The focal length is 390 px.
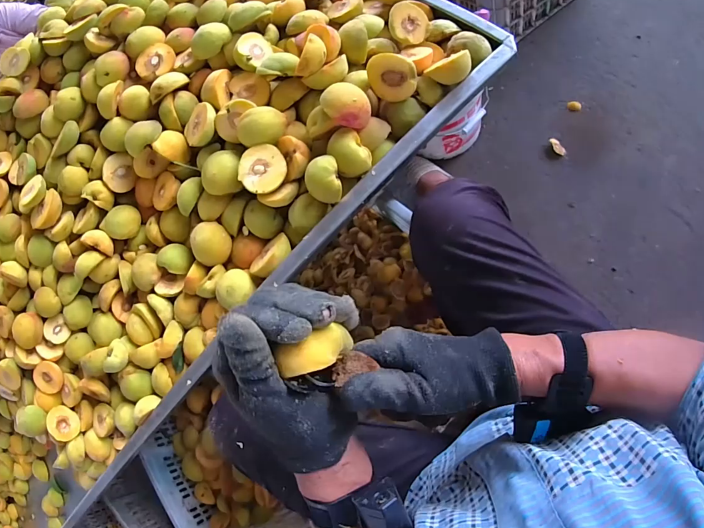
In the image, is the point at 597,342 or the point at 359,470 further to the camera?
the point at 359,470

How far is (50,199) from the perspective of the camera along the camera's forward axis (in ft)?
1.546

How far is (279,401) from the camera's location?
9.10 inches

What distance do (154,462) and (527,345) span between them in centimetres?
79.7

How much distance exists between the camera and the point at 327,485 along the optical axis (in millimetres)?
263

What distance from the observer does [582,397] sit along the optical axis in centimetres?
24.4

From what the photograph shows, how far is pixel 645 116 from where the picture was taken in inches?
29.21

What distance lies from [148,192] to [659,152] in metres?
1.148

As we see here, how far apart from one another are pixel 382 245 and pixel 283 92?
37.2 cm

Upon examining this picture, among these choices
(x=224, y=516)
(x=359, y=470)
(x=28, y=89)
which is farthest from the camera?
(x=224, y=516)

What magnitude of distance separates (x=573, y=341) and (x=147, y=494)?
1043mm

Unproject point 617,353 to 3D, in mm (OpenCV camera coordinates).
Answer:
(203, 60, 235)

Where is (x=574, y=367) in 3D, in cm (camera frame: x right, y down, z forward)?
(16.7, 7.1, 24.3)

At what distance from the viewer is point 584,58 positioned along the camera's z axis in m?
0.794

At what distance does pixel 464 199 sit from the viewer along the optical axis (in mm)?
423

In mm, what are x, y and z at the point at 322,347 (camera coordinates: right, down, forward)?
(-18, 52, 237)

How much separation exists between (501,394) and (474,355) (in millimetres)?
36

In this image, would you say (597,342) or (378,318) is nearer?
(597,342)

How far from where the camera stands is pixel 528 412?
283 millimetres

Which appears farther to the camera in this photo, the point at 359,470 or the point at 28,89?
the point at 28,89

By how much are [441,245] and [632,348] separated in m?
0.229

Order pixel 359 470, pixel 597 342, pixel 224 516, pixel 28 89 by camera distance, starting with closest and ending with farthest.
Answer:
pixel 597 342 → pixel 359 470 → pixel 28 89 → pixel 224 516

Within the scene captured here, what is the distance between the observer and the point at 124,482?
73.5cm
